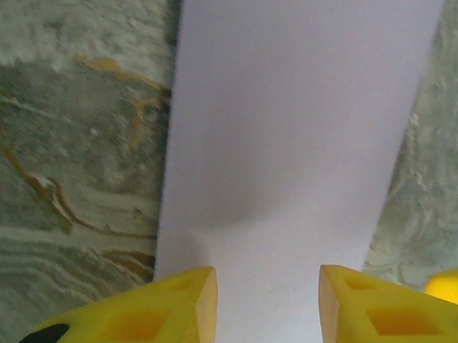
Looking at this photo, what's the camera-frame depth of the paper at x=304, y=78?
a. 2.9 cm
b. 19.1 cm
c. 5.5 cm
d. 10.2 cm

d

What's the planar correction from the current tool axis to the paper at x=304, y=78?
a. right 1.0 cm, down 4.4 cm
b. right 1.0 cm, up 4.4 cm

b

